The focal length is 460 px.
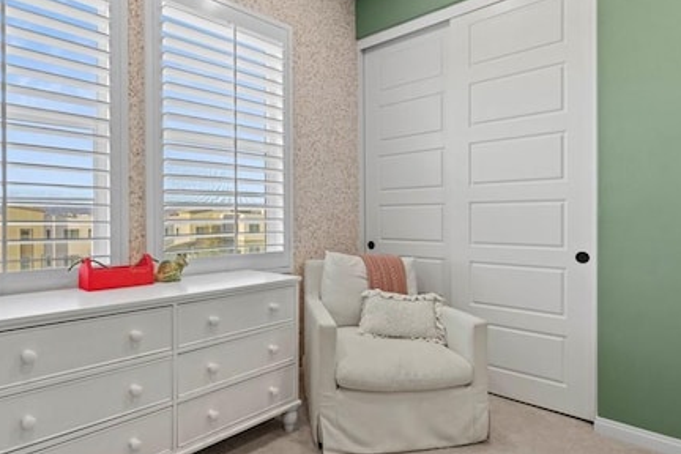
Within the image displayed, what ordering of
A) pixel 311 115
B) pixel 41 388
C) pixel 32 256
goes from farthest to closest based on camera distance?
pixel 311 115
pixel 32 256
pixel 41 388

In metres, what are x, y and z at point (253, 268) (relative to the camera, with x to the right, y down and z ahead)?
(-0.53, 0.25, 2.71)

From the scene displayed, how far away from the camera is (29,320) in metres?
1.37

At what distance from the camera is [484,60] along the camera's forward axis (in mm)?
2930

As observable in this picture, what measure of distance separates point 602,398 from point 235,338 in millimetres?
1893

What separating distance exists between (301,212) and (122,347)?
5.32 feet

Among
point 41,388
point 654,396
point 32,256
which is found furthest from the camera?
point 654,396

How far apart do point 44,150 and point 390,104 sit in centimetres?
233

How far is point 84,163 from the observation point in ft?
6.32

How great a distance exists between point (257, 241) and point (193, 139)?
0.73 meters

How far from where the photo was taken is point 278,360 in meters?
2.29

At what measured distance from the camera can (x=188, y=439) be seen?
1860mm

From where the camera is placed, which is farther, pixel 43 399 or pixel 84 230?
pixel 84 230

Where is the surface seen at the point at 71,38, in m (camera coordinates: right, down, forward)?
(-1.17, -0.82, 1.87)

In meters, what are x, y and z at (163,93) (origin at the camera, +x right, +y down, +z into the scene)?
(-0.90, -0.67, 2.22)

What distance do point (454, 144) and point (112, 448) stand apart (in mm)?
2519

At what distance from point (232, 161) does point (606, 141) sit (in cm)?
195

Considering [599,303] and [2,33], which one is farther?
[599,303]

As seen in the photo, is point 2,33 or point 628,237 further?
point 628,237

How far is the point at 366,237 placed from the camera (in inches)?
141

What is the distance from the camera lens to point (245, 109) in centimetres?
263

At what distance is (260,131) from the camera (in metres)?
2.73

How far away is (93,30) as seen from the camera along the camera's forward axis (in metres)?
1.95
